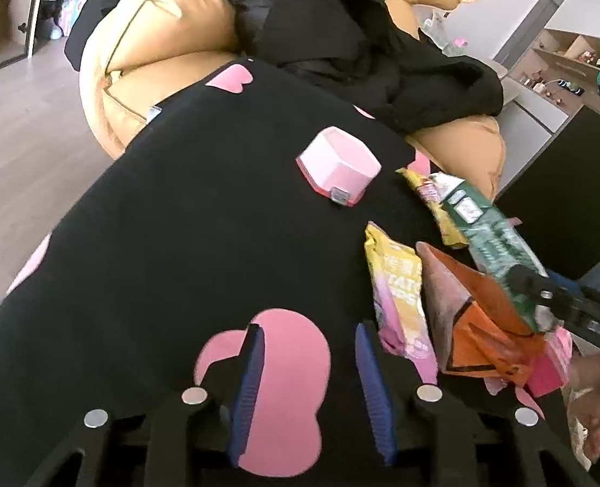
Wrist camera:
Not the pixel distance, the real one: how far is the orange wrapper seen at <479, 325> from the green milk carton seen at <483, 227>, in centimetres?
about 8.2 cm

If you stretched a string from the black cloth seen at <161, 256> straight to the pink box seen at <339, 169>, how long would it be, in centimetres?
about 15.3 cm

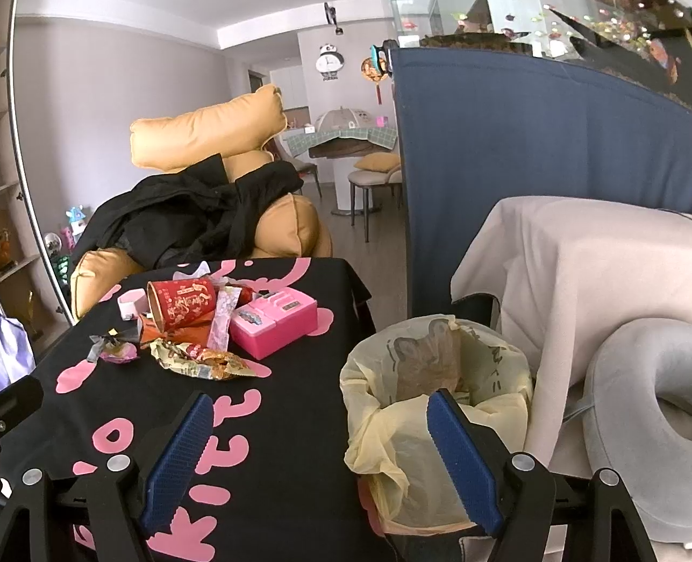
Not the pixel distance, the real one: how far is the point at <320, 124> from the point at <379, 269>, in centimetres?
about 165.2 cm

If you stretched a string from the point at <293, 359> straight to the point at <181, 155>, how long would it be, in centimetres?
about 106.7 cm

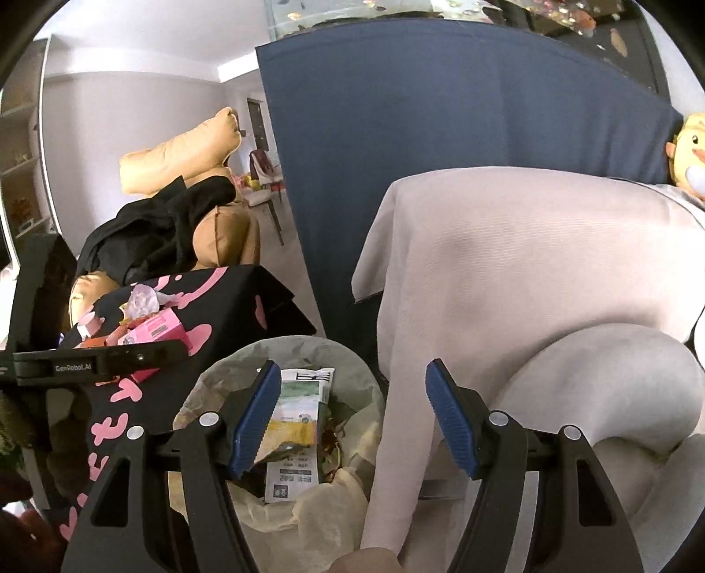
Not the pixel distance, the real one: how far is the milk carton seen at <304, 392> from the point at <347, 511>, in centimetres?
about 13.0 cm

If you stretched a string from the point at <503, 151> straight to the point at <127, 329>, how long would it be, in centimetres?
about 66.8 cm

